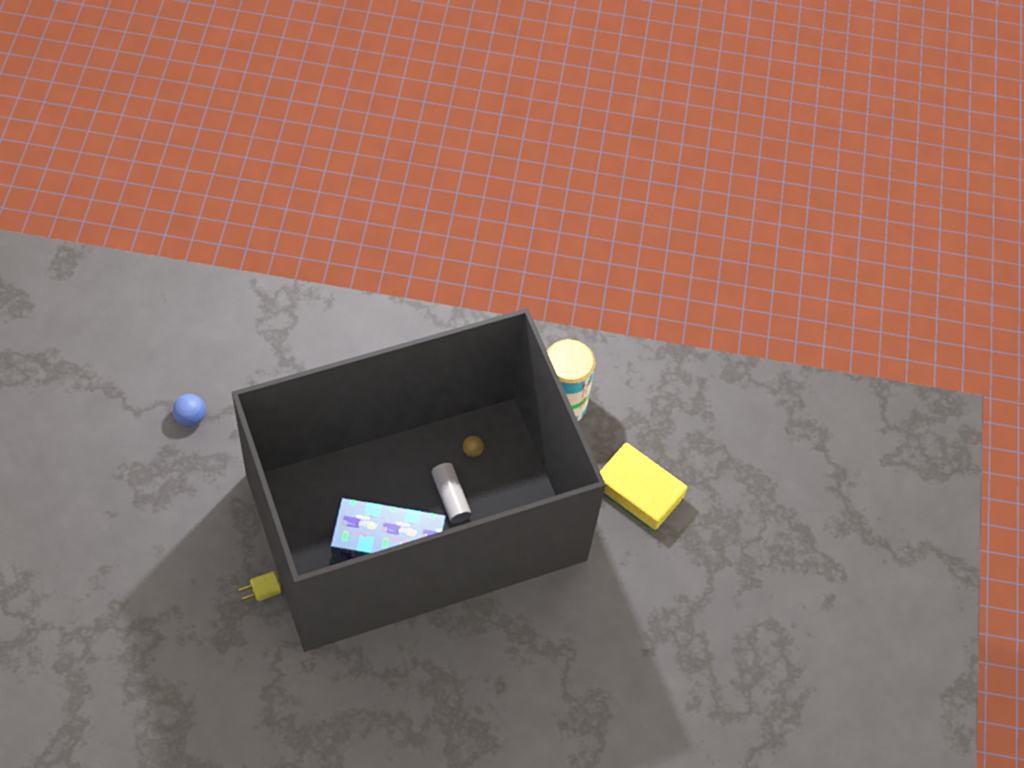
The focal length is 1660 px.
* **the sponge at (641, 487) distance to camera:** 2.2 m
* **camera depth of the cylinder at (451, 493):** 2.1 m
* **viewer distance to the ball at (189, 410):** 2.2 m
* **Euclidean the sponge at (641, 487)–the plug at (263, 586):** 0.5 m
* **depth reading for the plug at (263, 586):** 2.1 m
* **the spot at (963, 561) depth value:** 2.2 m
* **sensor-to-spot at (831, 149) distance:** 3.5 m
